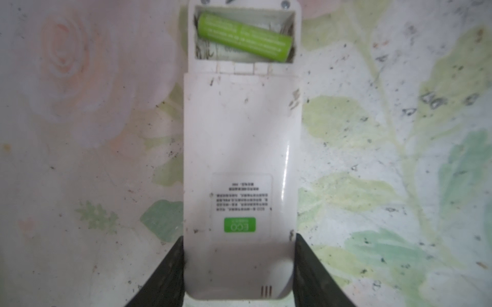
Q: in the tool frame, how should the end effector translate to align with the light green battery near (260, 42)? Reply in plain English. Getting the TCP in line with the light green battery takes 1.1 centimeters to the right and 9.3 centimeters up.
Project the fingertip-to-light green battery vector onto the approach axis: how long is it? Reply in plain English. Counting only the direction the gripper points, the light green battery is ahead of the jaw tips by 3.0 centimeters.
